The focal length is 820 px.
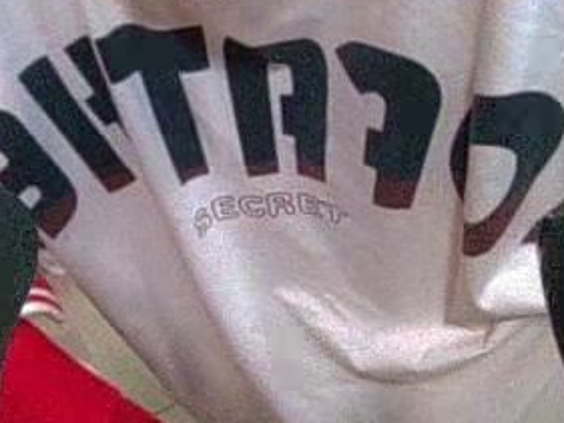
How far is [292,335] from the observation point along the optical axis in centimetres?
54.4

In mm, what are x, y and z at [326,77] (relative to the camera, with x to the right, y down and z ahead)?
(21, -65, 402)

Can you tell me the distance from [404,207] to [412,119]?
6.3cm

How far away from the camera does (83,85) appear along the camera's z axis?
44.0cm

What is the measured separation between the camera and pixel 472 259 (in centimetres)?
43.6

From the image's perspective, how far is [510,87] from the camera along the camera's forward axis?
35.0 centimetres

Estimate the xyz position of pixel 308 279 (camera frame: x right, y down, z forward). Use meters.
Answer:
(0.016, 0.042, 0.515)

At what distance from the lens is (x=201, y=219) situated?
0.49m

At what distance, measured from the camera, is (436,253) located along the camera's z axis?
0.46 meters

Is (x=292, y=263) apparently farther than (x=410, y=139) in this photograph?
Yes

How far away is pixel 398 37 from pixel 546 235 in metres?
0.27

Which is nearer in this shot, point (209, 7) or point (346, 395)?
point (209, 7)

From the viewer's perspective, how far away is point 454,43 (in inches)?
13.93

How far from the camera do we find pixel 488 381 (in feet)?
1.73

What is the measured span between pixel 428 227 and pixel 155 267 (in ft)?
0.61

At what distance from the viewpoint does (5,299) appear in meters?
0.09

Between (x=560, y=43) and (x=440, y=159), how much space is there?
0.318ft

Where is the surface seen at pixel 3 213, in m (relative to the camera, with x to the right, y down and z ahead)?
(-0.031, 0.000, 0.091)

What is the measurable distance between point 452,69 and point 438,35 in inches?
0.70

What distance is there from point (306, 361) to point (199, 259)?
106 mm

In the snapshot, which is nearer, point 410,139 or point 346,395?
point 410,139
